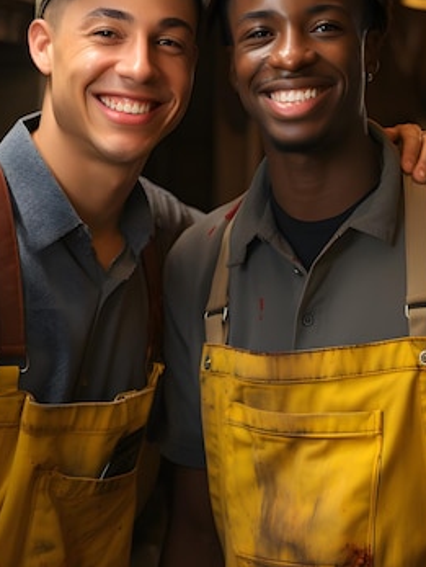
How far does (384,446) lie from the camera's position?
2857mm

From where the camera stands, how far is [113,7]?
3.01 m

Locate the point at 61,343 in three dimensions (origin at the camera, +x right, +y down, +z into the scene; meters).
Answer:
(-0.27, 0.11, 3.00)

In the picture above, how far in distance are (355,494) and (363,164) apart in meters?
0.60

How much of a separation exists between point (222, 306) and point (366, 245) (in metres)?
0.31

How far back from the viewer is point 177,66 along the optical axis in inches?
121

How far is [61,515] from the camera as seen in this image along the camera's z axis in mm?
3047

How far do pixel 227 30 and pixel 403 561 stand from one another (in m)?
1.01

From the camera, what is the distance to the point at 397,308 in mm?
2919

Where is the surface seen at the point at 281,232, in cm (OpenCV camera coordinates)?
(13, -9, 310)

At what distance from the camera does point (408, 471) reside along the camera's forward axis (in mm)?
2862

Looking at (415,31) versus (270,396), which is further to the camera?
(415,31)

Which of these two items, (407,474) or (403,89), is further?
(403,89)

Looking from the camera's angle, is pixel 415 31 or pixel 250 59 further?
pixel 415 31

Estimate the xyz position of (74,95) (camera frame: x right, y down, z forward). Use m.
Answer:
(-0.25, -0.33, 3.02)

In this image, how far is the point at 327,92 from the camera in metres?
2.96

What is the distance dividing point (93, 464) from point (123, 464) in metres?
0.09

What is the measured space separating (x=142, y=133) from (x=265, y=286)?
36 centimetres

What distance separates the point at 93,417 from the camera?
9.98 ft

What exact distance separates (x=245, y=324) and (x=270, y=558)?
1.42 ft

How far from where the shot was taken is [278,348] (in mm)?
3018
